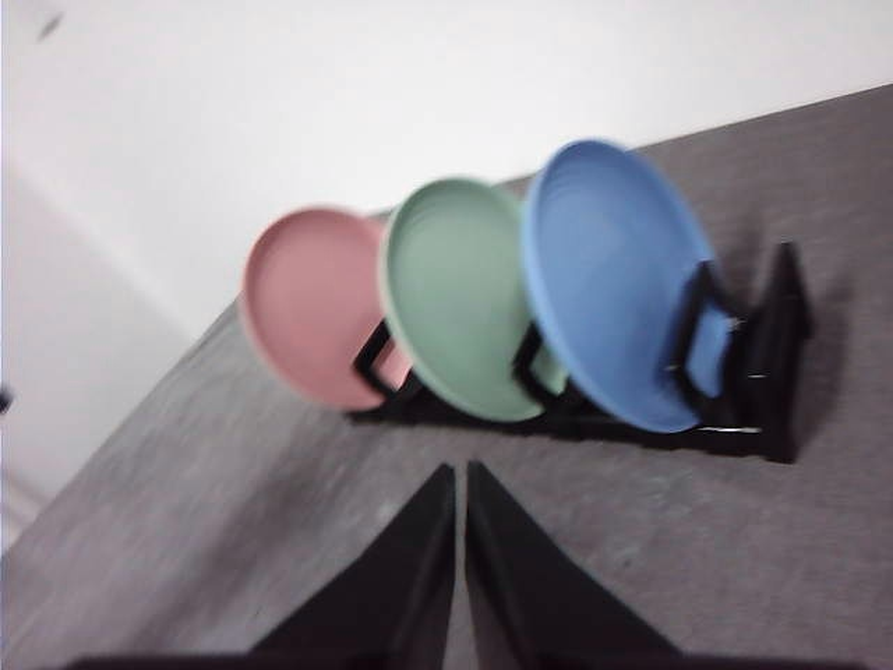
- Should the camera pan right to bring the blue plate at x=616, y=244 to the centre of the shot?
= yes
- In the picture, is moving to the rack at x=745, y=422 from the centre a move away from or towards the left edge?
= away from
